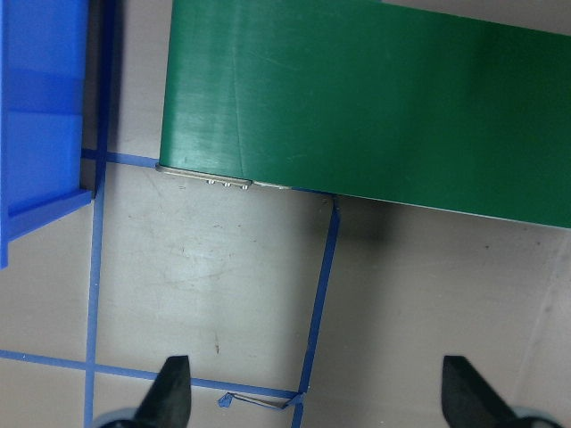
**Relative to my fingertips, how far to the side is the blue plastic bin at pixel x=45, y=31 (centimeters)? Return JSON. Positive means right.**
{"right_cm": -19.7}

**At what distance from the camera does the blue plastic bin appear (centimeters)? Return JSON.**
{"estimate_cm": 31.1}

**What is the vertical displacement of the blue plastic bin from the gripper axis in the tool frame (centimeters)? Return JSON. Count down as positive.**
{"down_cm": -18.0}

